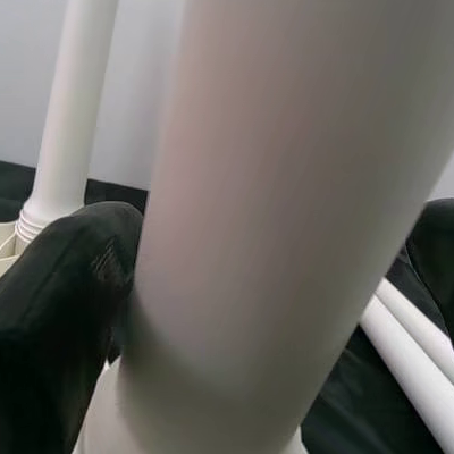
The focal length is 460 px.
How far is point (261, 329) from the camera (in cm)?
6.5
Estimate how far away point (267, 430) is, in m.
0.076
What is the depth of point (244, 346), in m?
0.066
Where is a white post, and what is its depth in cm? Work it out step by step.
Location: (58, 190)
Edge pixels: (56, 73), (102, 83)
Size in the image = sqrt((102 - 56)^2 + (83 - 73)^2) = 47 px
True size ≈ 3.2 cm
Distance from the camera = focal length * true size / size in the image = 460 * 3.2 / 47 = 31.3 cm
